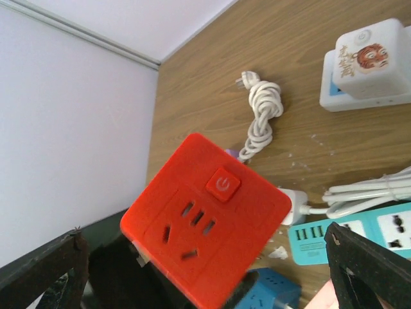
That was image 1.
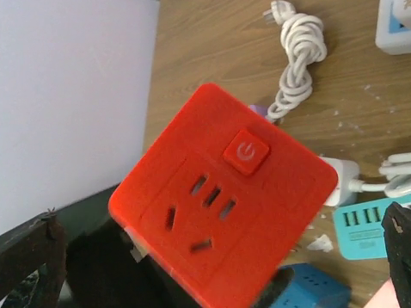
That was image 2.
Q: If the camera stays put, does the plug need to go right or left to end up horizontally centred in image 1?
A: Left
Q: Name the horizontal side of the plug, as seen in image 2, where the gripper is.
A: Left
